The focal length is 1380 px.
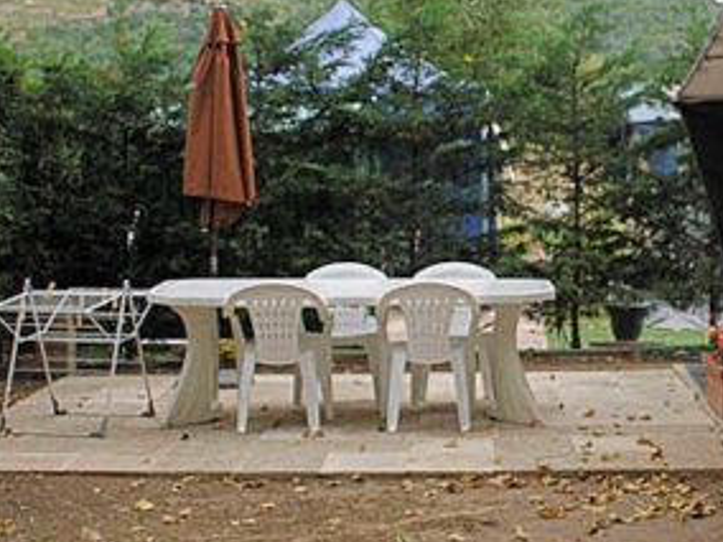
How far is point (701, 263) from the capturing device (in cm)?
1015

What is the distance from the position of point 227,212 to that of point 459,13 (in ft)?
25.3

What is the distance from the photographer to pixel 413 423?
748 cm

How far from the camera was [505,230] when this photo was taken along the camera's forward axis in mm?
10362

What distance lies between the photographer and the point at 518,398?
7.44 metres

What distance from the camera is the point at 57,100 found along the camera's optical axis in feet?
32.2

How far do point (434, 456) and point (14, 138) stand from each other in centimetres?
425

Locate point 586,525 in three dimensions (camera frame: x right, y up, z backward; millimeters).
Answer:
(895, -1010, -5444)

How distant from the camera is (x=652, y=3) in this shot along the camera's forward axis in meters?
22.5

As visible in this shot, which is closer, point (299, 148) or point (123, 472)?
point (123, 472)

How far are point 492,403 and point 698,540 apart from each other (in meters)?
2.42

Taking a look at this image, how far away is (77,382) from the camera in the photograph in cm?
925

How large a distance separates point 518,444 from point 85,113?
4.47 meters

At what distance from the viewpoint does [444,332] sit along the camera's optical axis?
7.01 m

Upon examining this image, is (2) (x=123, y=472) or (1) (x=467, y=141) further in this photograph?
(1) (x=467, y=141)

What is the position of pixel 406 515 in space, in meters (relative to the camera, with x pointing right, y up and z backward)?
(0.19, -1.00, -5.67)

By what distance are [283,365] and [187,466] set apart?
842 mm

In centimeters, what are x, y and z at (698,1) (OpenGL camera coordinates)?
(263, 211, -1057)

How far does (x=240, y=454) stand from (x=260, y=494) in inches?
29.0

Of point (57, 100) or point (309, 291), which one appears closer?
point (309, 291)

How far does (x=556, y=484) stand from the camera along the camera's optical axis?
6.16 meters
